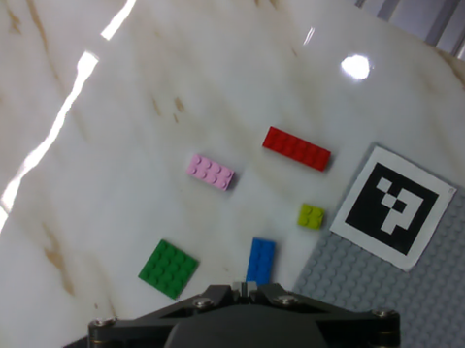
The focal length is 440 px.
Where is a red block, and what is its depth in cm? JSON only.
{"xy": [286, 144], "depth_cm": 31.7}
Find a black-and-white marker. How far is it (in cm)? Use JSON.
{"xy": [397, 199], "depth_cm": 32.0}
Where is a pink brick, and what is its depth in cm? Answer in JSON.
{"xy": [205, 169], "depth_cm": 31.7}
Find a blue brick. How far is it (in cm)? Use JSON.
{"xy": [263, 246], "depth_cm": 31.6}
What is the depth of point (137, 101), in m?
0.328
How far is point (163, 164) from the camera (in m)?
0.326
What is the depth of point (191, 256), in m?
0.323
